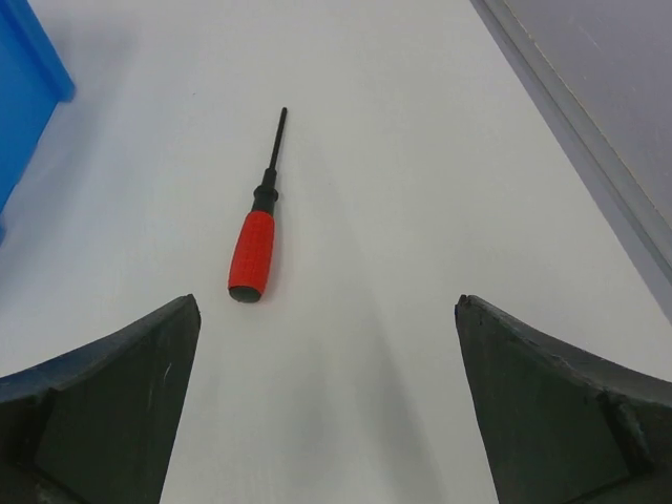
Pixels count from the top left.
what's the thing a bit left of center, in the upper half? a red and black screwdriver
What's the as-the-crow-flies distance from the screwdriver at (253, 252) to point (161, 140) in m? About 0.134 m apart.
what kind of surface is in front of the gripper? plain white tabletop
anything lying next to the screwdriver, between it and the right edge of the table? no, just bare table
